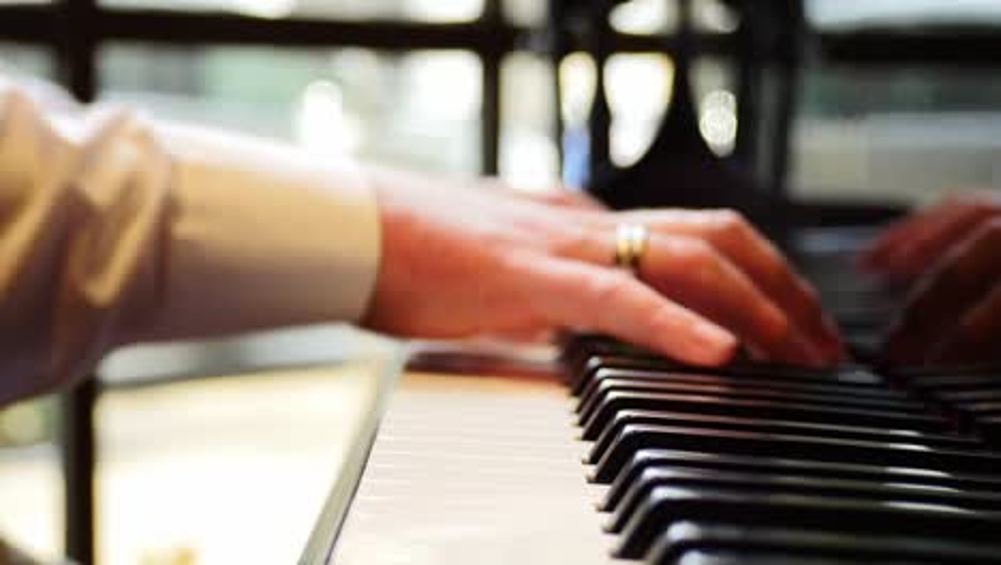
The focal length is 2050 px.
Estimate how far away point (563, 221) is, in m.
0.63
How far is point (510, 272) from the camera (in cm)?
60.4
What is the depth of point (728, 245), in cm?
61.2
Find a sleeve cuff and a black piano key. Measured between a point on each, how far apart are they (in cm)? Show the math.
Sleeve cuff: pixel (264, 238), depth ≈ 61.1 cm
Black piano key: pixel (762, 429), depth ≈ 48.8 cm
Offset in the image plane ≈ 14.1 cm
Depth offset = 61.1 - 48.8 = 12.3 cm
Total distance = sqrt(offset in the image plane^2 + depth offset^2) = sqrt(14.1^2 + 12.3^2) = 18.7 cm
